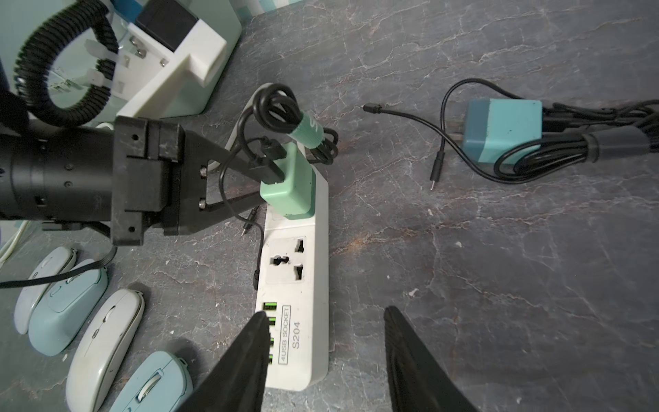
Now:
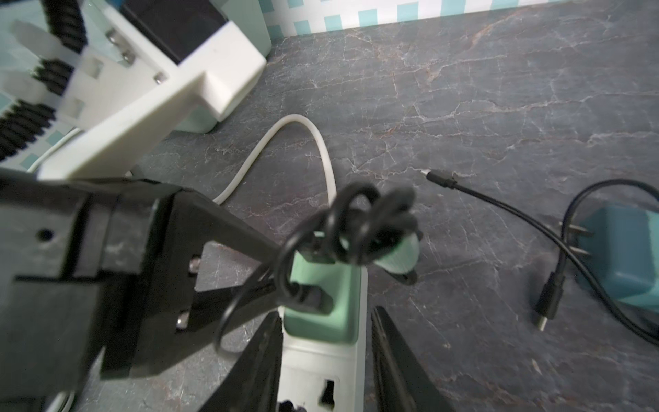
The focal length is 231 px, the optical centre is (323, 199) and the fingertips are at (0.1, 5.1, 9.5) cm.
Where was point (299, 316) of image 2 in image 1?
[271, 195]
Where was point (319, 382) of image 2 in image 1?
[294, 241]
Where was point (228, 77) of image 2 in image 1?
[203, 56]
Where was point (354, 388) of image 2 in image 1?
[314, 239]
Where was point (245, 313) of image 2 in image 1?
[243, 207]
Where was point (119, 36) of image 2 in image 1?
[137, 39]
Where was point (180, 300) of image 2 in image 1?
[198, 192]
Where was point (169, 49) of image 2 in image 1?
[166, 43]
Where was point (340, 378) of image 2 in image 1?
[306, 236]
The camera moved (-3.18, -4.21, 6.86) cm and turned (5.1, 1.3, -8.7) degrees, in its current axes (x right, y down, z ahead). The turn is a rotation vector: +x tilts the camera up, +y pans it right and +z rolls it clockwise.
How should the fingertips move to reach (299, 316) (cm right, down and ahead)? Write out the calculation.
Match in image 1: (271, 195)
Lens distortion: small, but non-square pixels can throw off triangulation
Estimated depth ~ 9.9 cm
Right of the camera ~ -1.0 cm
Down from the camera ~ 4.7 cm
Offset = (right, down, depth) - fingertips = (-1.0, 4.7, 9.9) - (0.1, 5.1, 9.5) = (-1.1, -0.4, 0.4) cm
Between the fingers? maybe
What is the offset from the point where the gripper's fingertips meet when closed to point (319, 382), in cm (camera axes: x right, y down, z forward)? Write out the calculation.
Match in image 1: (294, 241)
Lens distortion: small
Without the rotation = (294, 241) rotated by (-5.1, -1.3, 8.7) degrees = (280, 257)
Shift in y = 257 - 382 = -125 px
Pixels from centre = 257 - 199 = 58 px
Depth = (focal length * move down - pixels from centre * move ahead) / shift = (231 * (-4.21) - 58 * 6.86) / (-125) = (-972.51 - 397.88) / (-125) = -1370.39 / (-125) = 11.0 cm
Right of the camera ~ -0.2 cm
Down from the camera ~ 8.1 cm
Offset = (right, down, depth) - fingertips = (-0.2, 8.1, 11.0) - (0.1, 5.1, 9.5) = (-0.3, 3.0, 1.5) cm
Between the fingers? no
